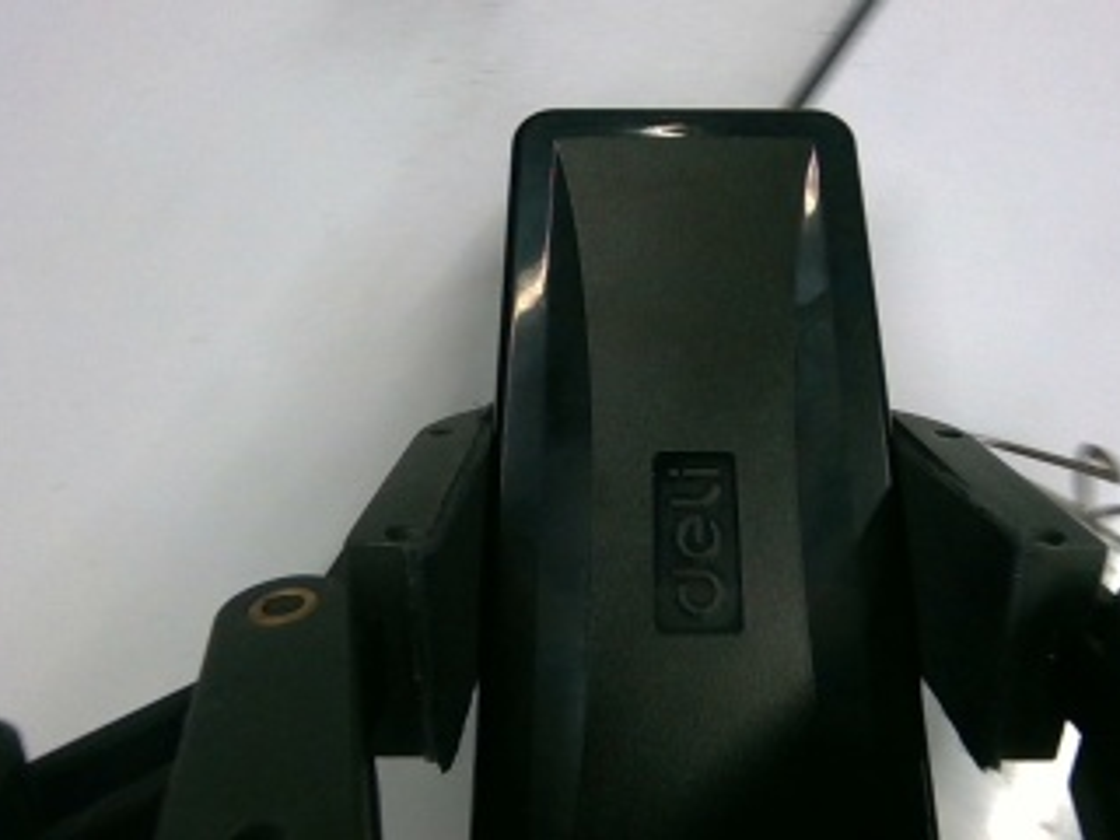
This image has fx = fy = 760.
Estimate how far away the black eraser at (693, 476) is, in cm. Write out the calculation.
Actual span ≈ 4.1 cm
Edges: (498, 476), (887, 476)
Apparent span = 887 - 498 = 389 px
Distance = focal length × actual span / apparent span = 760 × 4.1 / 389 = 8.0 cm
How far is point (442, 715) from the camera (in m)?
0.07
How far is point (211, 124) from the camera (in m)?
0.16
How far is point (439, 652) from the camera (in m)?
0.07
